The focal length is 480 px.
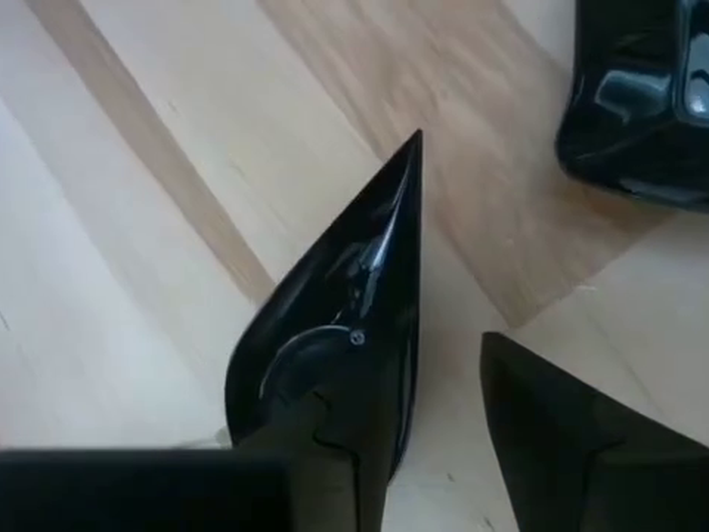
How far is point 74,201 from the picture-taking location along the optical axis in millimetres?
171

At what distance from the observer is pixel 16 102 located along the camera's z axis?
182 millimetres

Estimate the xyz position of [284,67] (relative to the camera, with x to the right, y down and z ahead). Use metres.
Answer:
(-0.019, -0.055, 0.136)

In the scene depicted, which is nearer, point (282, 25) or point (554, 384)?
point (554, 384)

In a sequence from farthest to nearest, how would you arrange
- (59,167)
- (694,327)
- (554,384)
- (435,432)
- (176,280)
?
1. (59,167)
2. (176,280)
3. (435,432)
4. (694,327)
5. (554,384)

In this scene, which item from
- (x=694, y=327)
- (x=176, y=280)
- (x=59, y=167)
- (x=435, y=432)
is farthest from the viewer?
(x=59, y=167)

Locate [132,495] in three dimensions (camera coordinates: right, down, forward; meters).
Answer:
(-0.017, 0.017, 0.038)

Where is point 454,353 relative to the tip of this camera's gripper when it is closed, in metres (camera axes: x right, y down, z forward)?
(0.006, 0.003, 0.012)

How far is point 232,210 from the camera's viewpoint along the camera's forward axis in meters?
0.14

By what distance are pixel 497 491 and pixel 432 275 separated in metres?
0.06

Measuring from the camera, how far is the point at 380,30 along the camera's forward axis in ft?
0.41

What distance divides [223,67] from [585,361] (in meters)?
0.13

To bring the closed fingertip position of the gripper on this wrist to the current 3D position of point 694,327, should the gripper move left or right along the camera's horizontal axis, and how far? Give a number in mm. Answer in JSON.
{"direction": "right", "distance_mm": 55}

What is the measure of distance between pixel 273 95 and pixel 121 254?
7.4cm

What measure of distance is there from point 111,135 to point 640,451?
0.17 metres

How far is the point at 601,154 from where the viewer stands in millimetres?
84

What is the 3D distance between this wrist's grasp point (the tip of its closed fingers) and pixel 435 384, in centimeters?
1.8

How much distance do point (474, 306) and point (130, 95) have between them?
0.13 meters

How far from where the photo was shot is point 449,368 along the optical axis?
120 mm

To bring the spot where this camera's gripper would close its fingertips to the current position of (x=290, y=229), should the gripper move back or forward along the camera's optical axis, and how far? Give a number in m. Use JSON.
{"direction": "forward", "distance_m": 0.029}

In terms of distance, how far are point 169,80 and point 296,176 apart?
2.14 inches

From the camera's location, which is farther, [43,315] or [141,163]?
[43,315]

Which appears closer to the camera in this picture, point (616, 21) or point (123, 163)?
point (616, 21)

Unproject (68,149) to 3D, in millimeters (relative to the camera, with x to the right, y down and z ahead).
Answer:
(-97, -40, 172)

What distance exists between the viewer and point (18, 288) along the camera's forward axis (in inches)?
7.21

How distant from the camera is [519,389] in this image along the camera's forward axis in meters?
0.08

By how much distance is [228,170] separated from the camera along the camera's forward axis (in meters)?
0.14
